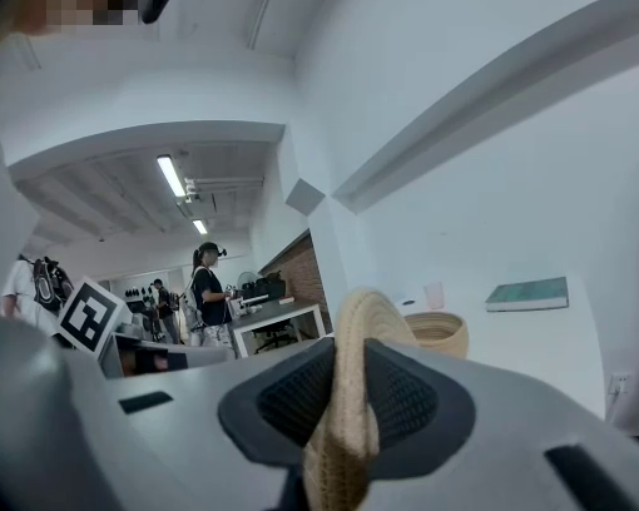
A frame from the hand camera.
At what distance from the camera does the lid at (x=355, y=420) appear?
Roughly 82 millimeters from the viewpoint.

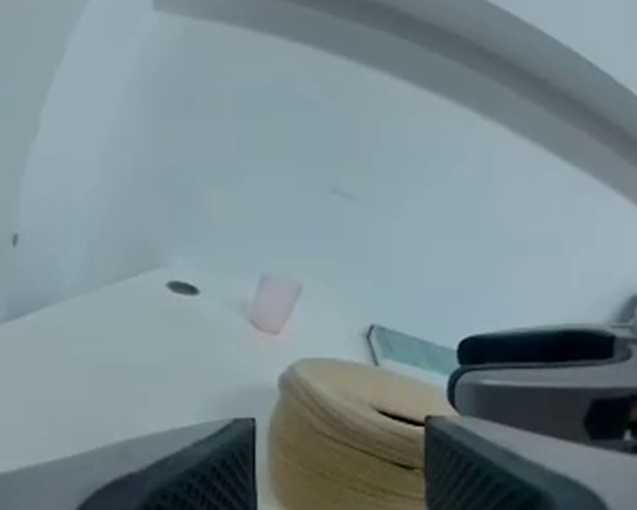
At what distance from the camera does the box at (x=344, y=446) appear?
Roughly 210 millimeters from the viewpoint.

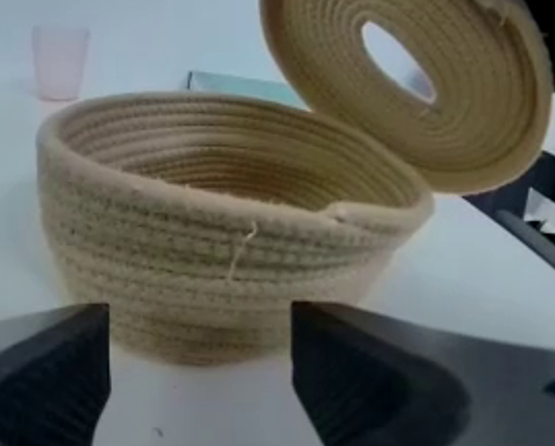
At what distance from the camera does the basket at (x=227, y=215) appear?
Roughly 100 millimeters from the viewpoint.

